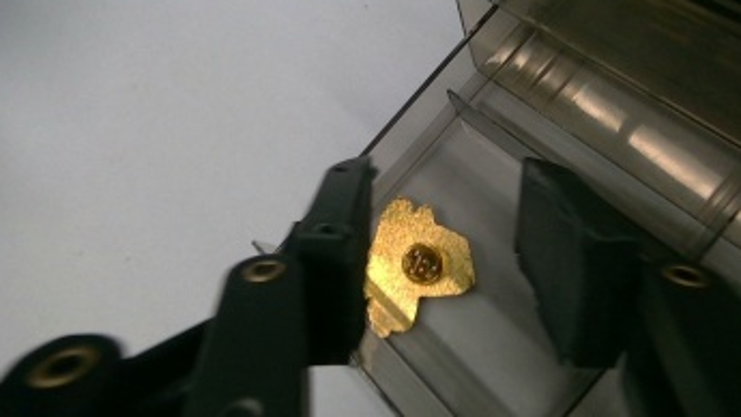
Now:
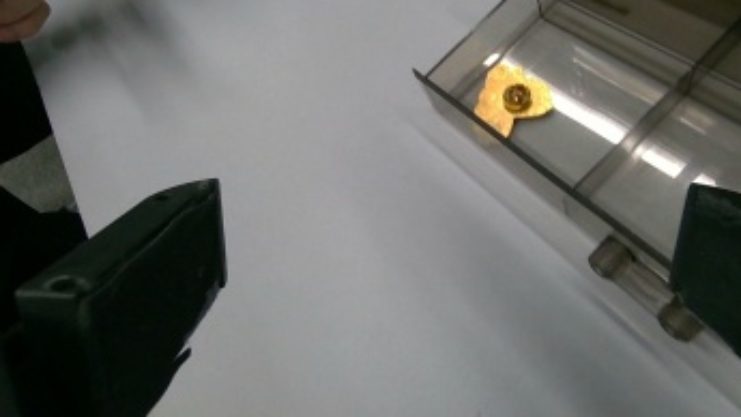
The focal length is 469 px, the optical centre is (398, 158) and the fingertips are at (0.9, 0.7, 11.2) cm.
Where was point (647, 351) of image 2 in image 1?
out of view
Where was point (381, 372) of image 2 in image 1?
out of view
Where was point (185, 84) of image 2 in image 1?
out of view
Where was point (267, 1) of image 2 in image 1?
[88, 51]
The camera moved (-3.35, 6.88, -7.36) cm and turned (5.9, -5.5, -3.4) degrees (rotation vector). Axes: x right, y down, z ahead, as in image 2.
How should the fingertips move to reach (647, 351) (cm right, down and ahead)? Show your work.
Match in image 1: out of view, so can't triangulate
Estimated depth ≈ 14.5 cm
Right of the camera = (x - centre x) * depth / focal length = (647 - 398) * 14.5 / 469 = 7.7 cm
Down from the camera = (y - centre y) * depth / focal length = (351 - 158) * 14.5 / 469 = 6.0 cm
Offset = (right, down, depth) - fingertips = (7.7, 6.0, 14.5) - (0.9, 0.7, 11.2) = (6.8, 5.3, 3.3) cm
Between the fingers? no
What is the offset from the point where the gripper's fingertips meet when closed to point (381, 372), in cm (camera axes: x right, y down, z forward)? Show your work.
Match in image 1: out of view, so can't triangulate
Estimated depth ≈ 17.0 cm
Right of the camera = (x - centre x) * depth / focal length = (381 - 398) * 17.0 / 469 = -0.6 cm
Down from the camera = (y - centre y) * depth / focal length = (372 - 158) * 17.0 / 469 = 7.8 cm
Offset = (right, down, depth) - fingertips = (-0.6, 7.8, 17.0) - (0.9, 0.7, 11.2) = (-1.5, 7.1, 5.8) cm
Between the fingers? no
